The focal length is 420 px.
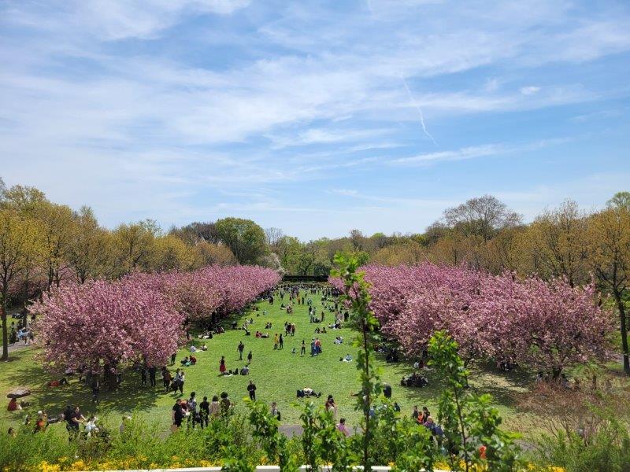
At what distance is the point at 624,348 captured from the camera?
2659 cm

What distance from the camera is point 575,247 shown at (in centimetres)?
3284

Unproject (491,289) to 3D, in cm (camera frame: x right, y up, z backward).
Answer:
(1160, -350, -2783)

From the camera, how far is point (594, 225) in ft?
98.4

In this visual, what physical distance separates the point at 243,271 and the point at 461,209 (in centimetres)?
4175

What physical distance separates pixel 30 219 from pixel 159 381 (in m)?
20.8

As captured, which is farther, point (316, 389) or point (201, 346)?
point (201, 346)

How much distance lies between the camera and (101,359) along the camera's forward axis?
73.3ft

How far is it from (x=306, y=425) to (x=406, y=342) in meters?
21.8

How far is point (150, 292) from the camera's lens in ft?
98.4

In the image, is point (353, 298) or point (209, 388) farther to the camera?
point (209, 388)

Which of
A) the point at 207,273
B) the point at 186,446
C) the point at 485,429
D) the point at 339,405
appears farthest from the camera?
the point at 207,273

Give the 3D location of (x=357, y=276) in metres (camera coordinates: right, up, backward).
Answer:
(0.58, -0.55, -5.68)

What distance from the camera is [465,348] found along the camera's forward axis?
943 inches

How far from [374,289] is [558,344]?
23.8 meters

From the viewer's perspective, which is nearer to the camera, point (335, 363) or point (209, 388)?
point (209, 388)

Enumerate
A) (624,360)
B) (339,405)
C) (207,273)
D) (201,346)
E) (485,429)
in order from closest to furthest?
(485,429) → (339,405) → (624,360) → (201,346) → (207,273)

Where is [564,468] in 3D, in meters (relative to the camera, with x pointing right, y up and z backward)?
(6.07, -5.67, -10.28)

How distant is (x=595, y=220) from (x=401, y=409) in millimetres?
20749

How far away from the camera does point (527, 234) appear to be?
1597 inches

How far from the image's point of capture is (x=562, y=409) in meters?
13.8

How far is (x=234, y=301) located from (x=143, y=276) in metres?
10.8

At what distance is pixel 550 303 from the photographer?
2153 centimetres
